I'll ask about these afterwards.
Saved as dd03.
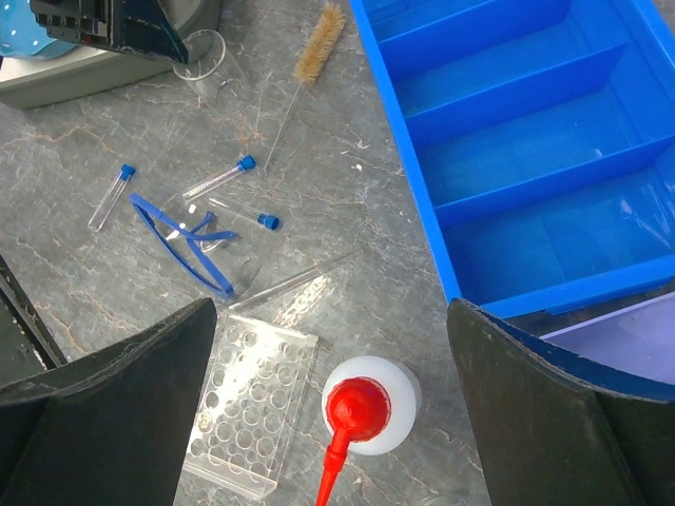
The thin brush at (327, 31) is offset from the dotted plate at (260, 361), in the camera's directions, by 0.06 metres right, 0.33 metres up and 0.06 metres forward.
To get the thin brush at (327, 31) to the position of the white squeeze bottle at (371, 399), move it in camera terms 0.03 metres right, 0.31 metres down and 0.22 metres back.
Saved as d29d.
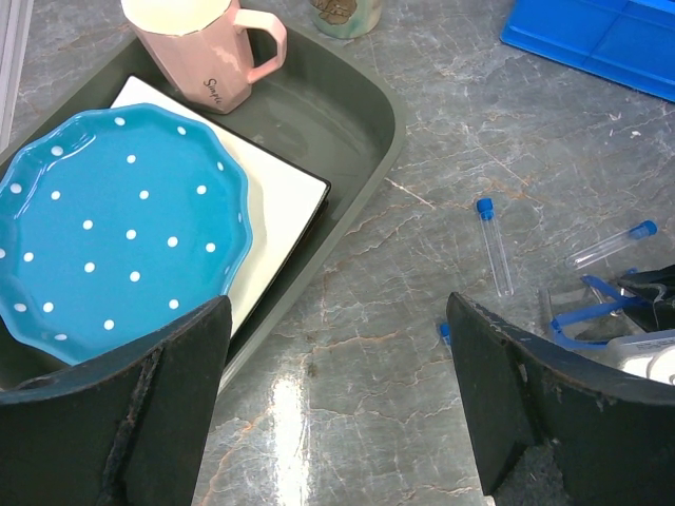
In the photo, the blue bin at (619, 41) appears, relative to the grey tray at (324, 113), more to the right.
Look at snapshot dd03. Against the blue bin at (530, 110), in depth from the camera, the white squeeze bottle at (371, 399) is closer.
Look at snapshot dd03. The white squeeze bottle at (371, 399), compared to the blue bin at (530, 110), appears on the left side in the image.
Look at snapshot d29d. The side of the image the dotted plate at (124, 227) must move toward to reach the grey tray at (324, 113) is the right.
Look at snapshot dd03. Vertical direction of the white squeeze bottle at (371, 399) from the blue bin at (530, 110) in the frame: down
